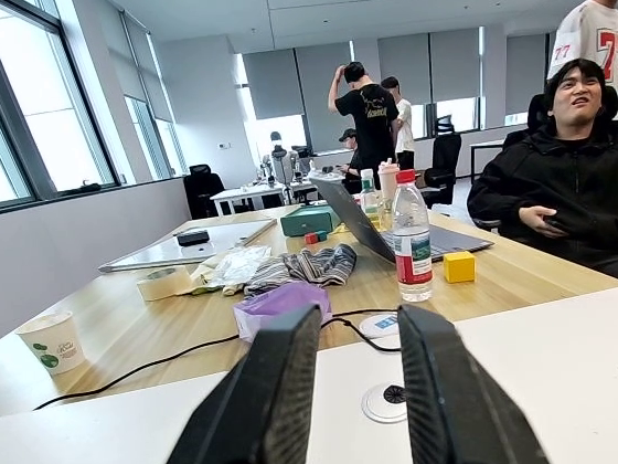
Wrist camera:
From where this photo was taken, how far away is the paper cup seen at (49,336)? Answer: about 20.4 inches
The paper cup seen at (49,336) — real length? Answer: about 3.7 inches
